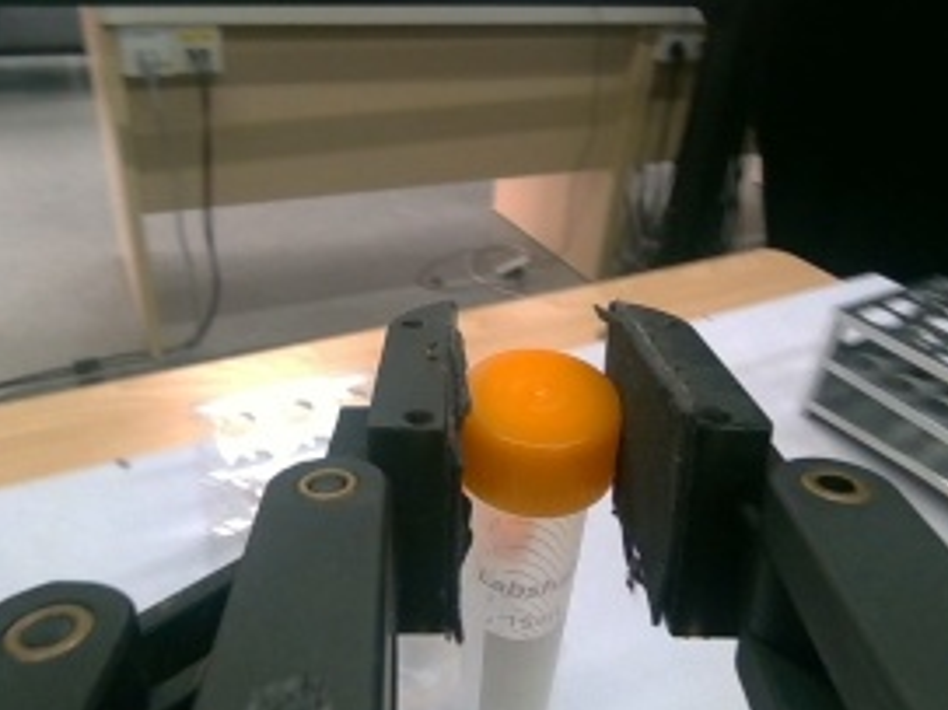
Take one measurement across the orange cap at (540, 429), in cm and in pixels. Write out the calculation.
True span: about 2.3 cm
Edges: (540, 351), (540, 515)
Span in pixels = 515 - 351 = 164 px
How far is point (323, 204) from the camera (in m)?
2.428
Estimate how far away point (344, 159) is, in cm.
156.7
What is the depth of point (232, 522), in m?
0.344
